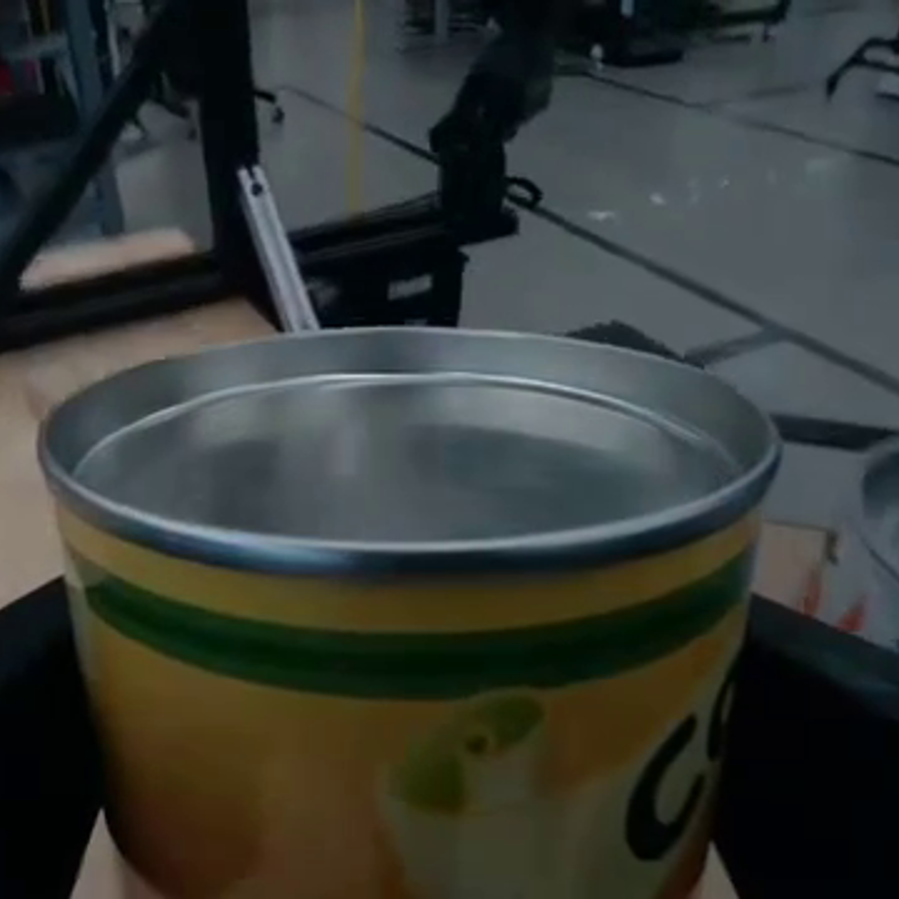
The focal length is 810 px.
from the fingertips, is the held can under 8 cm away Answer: yep
